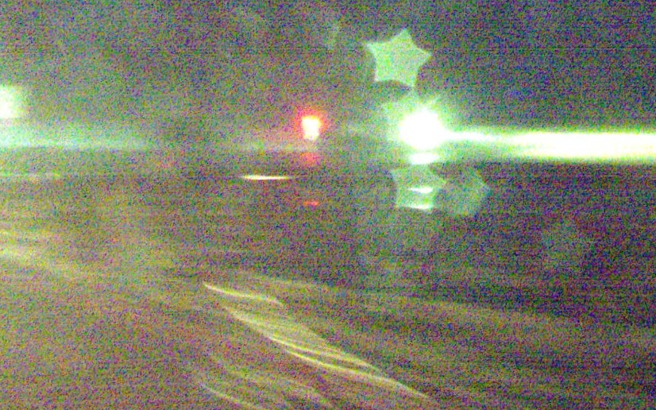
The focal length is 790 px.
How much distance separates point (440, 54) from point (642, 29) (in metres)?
19.9

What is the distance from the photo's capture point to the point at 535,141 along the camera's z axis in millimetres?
28642

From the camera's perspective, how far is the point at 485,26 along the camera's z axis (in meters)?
62.1

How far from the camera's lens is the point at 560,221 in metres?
9.98

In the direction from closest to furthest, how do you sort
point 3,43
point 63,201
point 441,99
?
1. point 3,43
2. point 63,201
3. point 441,99

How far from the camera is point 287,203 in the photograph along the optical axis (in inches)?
458

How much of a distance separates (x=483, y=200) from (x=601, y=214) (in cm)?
247

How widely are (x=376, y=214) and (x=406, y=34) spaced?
199 feet

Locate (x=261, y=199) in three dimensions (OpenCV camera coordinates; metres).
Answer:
(-1.05, -0.11, 13.41)

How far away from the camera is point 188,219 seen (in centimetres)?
1122

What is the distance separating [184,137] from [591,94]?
34.8m

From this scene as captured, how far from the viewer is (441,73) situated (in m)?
63.3

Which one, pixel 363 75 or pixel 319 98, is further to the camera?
pixel 319 98

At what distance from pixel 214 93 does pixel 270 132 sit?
45150 mm

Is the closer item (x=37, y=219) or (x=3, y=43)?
(x=37, y=219)

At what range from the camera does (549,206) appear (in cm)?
1175

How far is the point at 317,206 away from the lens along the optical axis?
12.3 metres

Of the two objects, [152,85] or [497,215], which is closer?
[497,215]

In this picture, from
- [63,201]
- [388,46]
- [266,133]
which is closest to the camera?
[63,201]

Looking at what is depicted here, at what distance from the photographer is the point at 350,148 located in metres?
28.8

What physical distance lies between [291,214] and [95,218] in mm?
2713

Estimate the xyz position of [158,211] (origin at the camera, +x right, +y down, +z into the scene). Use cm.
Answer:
(-243, 6, 1232)

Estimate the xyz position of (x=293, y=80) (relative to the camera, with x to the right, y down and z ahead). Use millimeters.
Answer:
(-2884, -10322, 68310)
